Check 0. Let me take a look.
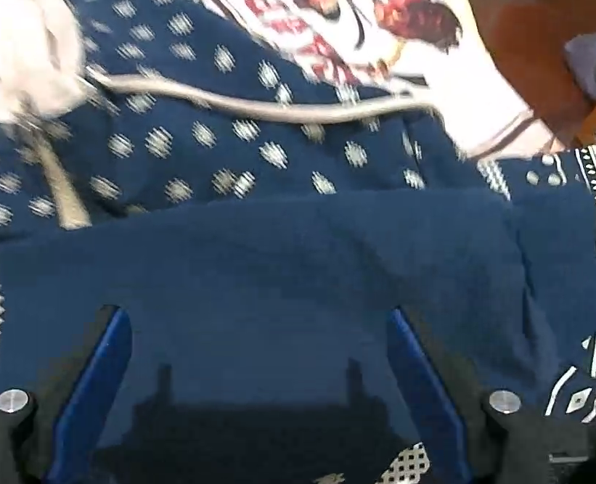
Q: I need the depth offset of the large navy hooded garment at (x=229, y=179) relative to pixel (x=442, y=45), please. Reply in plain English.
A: Just about -12.0 cm.
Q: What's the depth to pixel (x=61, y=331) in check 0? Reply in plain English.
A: It's 18.8 cm away.
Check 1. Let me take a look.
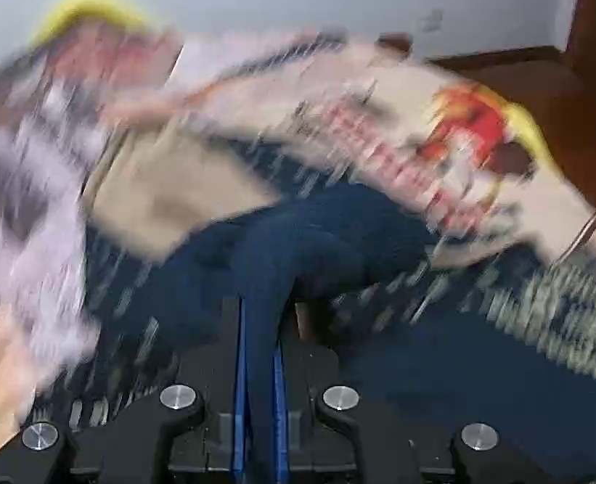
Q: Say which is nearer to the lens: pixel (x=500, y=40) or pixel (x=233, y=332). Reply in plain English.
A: Pixel (x=233, y=332) is nearer.
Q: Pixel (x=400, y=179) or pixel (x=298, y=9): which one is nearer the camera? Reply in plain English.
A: Pixel (x=400, y=179), it seems.
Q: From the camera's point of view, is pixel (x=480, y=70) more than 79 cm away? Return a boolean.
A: true
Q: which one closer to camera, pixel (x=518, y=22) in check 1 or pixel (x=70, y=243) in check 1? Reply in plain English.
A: Pixel (x=70, y=243) in check 1.
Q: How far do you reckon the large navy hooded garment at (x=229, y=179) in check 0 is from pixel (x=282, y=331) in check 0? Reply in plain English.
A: The distance is about 7.6 cm.
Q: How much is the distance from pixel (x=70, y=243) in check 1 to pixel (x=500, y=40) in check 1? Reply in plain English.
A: That's roughly 207.9 cm.
